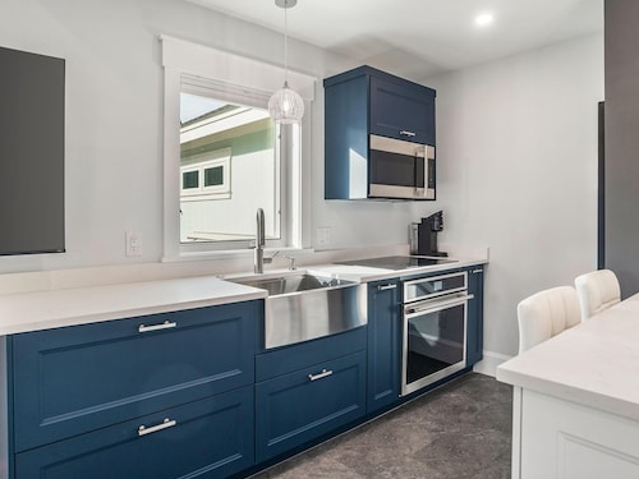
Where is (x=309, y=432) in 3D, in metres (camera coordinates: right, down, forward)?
(-0.05, 0.97, 2.18)

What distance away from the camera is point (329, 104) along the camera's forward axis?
121 inches

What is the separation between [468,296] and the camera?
10.6 ft

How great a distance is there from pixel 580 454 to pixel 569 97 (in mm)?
2834

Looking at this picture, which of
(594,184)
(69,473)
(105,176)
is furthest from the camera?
(594,184)

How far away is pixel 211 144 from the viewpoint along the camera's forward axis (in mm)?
2672

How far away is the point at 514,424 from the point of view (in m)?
0.95

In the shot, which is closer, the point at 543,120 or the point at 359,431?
the point at 359,431

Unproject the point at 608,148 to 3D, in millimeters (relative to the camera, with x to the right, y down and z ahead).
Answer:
(1481, -467, 2296)

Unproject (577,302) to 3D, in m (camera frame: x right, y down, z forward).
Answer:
(0.97, 0.24, 1.69)

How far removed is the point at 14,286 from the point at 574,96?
3.47 m

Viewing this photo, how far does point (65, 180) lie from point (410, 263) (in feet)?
7.32

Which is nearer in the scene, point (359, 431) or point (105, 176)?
point (105, 176)

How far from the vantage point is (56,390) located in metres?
1.40

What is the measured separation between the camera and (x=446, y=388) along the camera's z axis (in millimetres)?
3133

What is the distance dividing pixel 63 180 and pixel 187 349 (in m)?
0.90

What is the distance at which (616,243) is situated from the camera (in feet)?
7.48

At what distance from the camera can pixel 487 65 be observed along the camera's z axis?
11.2ft

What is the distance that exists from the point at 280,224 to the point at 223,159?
58cm

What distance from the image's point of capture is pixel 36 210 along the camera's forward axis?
1710mm

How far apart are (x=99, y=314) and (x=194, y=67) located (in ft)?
4.99

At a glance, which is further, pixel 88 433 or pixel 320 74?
pixel 320 74

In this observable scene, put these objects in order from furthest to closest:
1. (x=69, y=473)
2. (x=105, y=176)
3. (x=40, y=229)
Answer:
(x=105, y=176) → (x=40, y=229) → (x=69, y=473)
